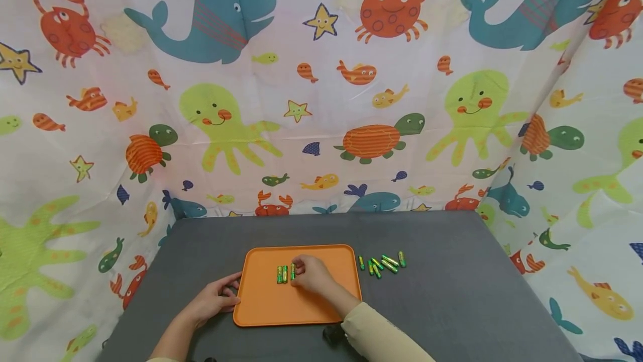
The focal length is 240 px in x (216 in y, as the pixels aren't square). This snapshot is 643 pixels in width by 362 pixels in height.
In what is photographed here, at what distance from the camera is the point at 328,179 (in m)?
0.726

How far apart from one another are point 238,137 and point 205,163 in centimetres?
14.4

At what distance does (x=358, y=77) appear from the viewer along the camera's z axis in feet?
1.726

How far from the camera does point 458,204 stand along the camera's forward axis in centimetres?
80.5

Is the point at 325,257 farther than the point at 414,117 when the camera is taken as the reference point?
Yes

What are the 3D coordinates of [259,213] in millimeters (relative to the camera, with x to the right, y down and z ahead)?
(-206, 122, 834)

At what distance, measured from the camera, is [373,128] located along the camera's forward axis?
0.615 metres

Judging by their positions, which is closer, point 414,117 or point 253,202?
point 414,117

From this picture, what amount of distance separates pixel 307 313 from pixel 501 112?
2.315ft

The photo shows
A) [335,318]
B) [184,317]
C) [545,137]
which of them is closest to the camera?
[184,317]

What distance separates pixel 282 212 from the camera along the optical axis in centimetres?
82.3

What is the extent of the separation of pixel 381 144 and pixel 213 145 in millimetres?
447

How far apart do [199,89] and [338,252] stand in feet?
1.897

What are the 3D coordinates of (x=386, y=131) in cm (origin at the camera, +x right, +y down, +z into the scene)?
(16.9, -13.9, 62.3)

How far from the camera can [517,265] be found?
0.652 m

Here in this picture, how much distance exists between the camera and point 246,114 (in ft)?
1.938

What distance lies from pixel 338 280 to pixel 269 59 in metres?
0.597

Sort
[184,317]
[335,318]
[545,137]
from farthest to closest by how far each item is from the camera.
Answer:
[545,137] → [335,318] → [184,317]

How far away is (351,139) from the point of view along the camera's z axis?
0.635 metres

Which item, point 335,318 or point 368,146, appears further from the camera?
point 368,146

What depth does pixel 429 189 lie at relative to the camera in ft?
2.508

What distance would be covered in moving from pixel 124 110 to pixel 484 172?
96.8 cm

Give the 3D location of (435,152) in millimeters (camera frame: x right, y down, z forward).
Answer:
(316, -87, 666)
